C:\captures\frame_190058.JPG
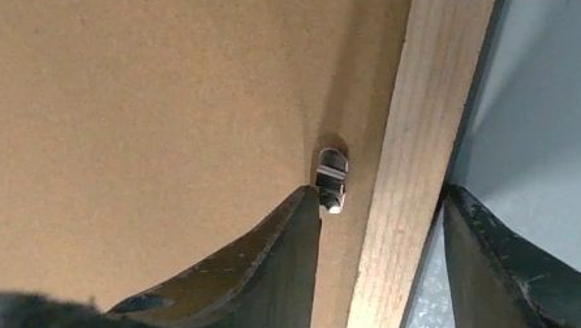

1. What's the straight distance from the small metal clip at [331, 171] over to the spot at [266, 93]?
about 2.6 cm
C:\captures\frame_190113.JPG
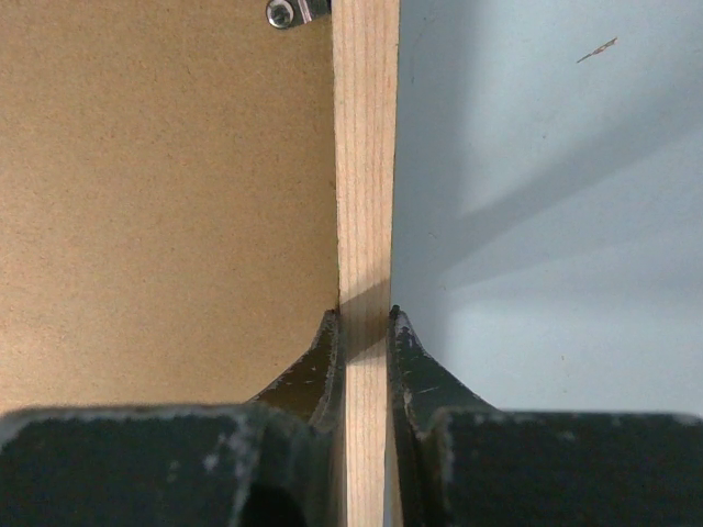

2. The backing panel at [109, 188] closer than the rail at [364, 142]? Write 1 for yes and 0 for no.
0
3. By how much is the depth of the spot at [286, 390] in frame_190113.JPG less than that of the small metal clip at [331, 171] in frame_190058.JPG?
6.4 cm
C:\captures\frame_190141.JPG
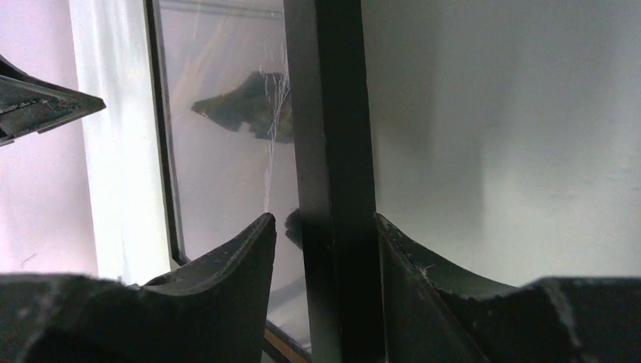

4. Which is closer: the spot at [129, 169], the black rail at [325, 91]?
the black rail at [325, 91]
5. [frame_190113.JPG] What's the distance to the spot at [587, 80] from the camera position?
about 12.1 cm
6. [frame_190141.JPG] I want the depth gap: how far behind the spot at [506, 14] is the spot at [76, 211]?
about 61.7 cm
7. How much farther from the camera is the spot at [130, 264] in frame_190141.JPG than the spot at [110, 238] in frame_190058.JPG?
34.7 cm
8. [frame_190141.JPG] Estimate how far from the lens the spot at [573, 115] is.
about 12.6 cm
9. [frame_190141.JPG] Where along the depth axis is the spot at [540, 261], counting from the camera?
about 13.9 cm
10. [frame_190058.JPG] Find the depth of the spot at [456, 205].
about 11.9 cm
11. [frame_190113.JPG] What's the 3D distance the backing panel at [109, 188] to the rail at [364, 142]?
about 7.7 cm
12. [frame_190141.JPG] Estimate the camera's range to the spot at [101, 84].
about 58.0 cm
